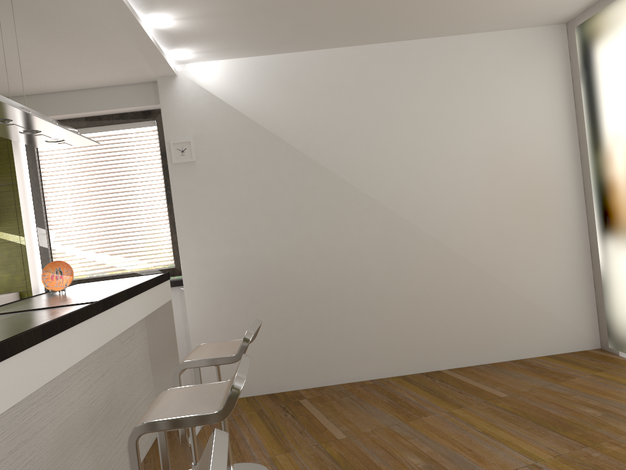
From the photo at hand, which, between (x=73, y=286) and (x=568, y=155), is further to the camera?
(x=568, y=155)

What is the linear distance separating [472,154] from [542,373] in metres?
1.82

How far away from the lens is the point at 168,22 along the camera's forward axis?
137 inches

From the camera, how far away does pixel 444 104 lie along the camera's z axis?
4.50m

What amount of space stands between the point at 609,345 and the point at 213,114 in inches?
147

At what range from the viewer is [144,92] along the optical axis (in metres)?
4.48

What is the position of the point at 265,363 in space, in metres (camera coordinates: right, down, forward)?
(-0.39, 1.06, 4.46)

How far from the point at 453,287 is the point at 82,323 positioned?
3.14 meters

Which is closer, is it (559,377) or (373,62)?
(559,377)

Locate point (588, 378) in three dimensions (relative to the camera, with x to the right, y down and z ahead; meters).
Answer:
(1.99, 1.04, 3.92)

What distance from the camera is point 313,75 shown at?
14.5 ft

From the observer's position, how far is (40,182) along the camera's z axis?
4.60m

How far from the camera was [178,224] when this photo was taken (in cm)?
440

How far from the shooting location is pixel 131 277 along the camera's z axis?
12.6ft

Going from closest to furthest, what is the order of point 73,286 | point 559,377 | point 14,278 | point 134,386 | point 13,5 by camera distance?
point 13,5, point 134,386, point 73,286, point 559,377, point 14,278

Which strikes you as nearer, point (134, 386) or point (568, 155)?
point (134, 386)

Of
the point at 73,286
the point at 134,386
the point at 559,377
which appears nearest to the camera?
the point at 134,386

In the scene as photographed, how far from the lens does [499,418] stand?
3.41 meters

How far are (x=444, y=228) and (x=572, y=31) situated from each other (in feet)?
6.32

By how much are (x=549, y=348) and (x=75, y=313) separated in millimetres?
3881

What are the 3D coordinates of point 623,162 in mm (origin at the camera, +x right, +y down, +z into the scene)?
(2278, -532, 3981)

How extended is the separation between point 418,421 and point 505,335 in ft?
4.78

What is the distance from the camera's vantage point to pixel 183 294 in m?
4.53
